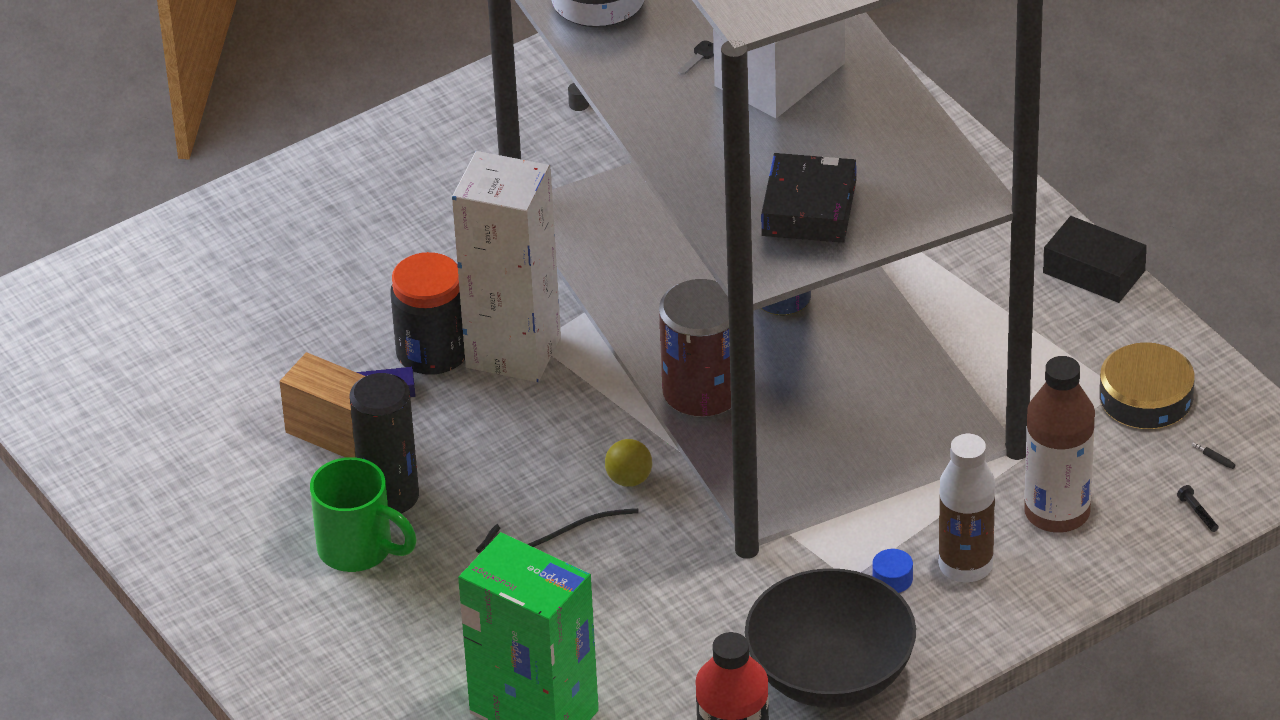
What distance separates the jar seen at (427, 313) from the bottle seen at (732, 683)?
1.9 feet.
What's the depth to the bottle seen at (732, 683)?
13.1 feet.
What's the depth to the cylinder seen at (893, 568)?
13.8 feet.
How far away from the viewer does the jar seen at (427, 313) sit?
14.4 feet.
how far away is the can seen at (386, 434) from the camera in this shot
13.9 feet.
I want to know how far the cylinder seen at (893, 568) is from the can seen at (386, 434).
1.5 feet.
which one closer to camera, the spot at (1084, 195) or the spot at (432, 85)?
The spot at (432, 85).
